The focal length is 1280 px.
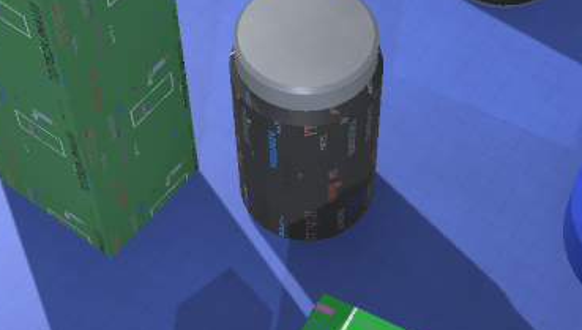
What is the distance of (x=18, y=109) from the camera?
54.9 cm

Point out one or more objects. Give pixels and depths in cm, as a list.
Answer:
- box (60, 29): 47.6 cm

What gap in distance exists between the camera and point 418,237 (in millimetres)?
613

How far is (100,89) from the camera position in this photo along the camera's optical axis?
52.1 cm

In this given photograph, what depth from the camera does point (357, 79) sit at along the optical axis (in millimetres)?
520

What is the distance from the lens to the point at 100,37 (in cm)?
50.1

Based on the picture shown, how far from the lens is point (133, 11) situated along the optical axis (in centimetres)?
51.1

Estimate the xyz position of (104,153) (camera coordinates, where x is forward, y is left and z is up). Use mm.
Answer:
(551, 79, 5)

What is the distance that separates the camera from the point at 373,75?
534mm

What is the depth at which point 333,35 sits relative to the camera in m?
0.529
